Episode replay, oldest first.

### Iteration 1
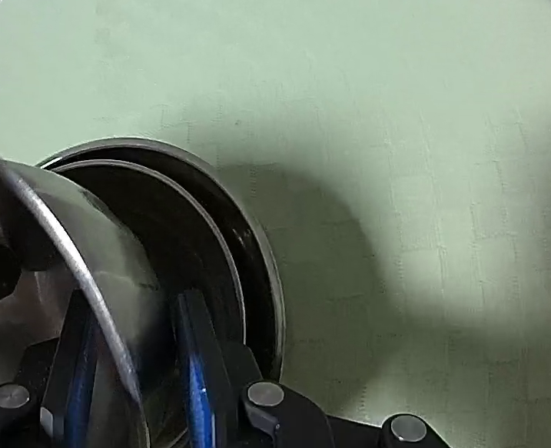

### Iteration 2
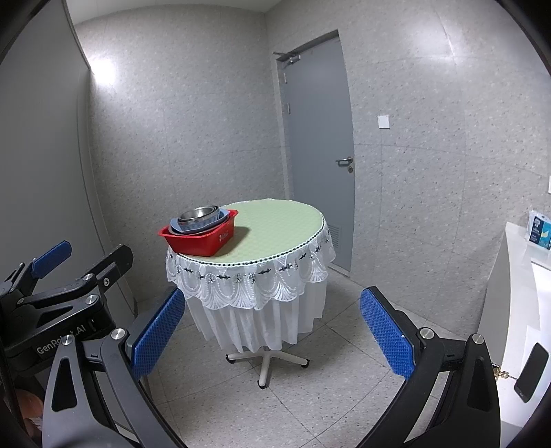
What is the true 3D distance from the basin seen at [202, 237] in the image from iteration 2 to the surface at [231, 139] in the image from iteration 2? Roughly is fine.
Best guess: 1734 millimetres.
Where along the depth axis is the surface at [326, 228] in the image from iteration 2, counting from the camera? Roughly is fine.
That's 772 millimetres.
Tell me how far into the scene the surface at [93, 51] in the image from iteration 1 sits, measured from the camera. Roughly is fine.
289 millimetres, roughly.
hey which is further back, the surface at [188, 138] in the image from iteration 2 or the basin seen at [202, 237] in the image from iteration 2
It's the surface at [188, 138] in the image from iteration 2.
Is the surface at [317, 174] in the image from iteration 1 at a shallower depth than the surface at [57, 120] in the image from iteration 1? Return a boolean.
True
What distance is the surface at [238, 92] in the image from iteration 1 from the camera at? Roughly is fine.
The camera is 244 millimetres from the surface at [238, 92] in the image from iteration 1.
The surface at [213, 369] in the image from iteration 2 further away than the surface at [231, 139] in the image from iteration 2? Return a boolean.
False
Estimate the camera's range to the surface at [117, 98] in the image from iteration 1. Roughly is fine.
Around 267 millimetres.
